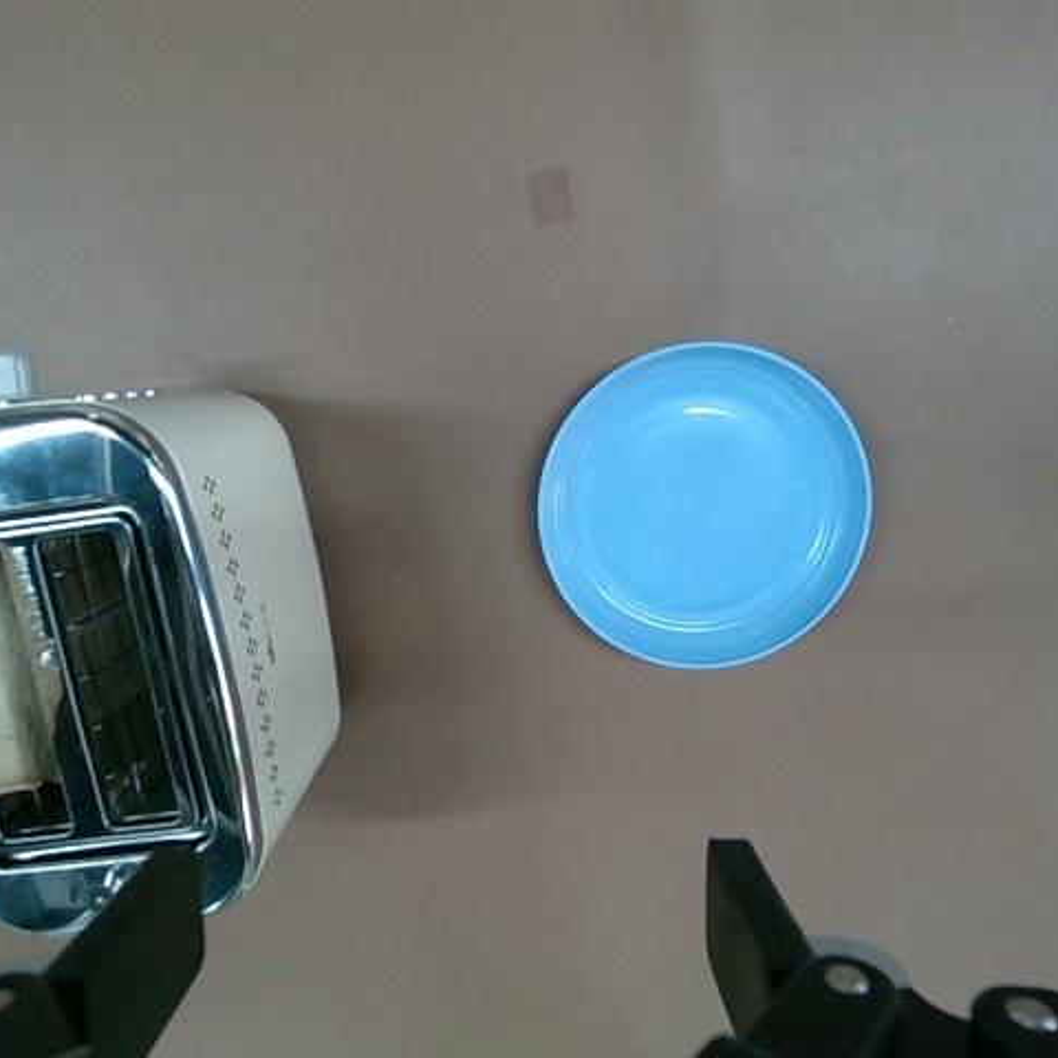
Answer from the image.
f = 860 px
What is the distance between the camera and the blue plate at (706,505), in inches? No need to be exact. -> 21
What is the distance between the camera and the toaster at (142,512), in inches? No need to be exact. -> 14
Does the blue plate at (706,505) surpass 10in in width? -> No
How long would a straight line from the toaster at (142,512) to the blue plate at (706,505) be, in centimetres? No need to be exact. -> 32
